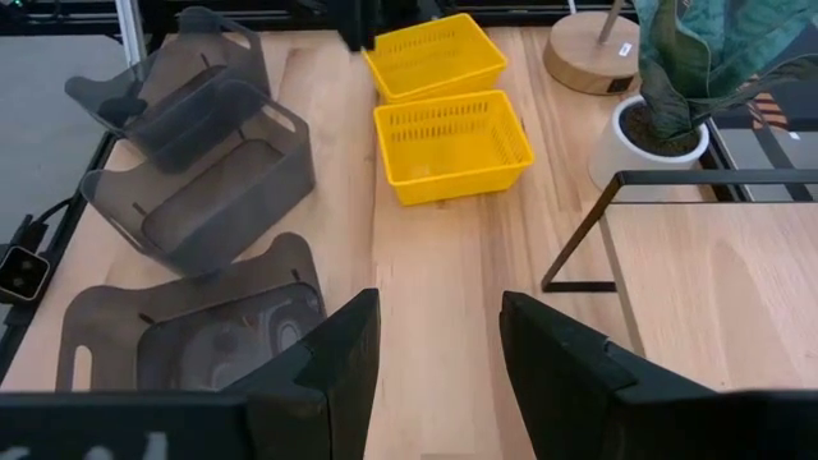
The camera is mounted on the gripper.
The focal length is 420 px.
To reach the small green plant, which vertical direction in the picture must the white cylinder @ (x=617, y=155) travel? up
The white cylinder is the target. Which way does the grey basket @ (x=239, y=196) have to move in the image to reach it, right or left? right
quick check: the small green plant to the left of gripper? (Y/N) N
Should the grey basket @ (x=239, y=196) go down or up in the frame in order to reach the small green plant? up
